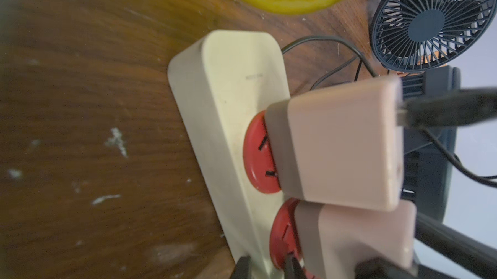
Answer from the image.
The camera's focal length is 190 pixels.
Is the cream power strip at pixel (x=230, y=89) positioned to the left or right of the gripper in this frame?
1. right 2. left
2
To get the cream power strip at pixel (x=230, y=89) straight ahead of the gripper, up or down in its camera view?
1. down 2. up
2
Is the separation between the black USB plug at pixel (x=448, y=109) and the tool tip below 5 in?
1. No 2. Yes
2
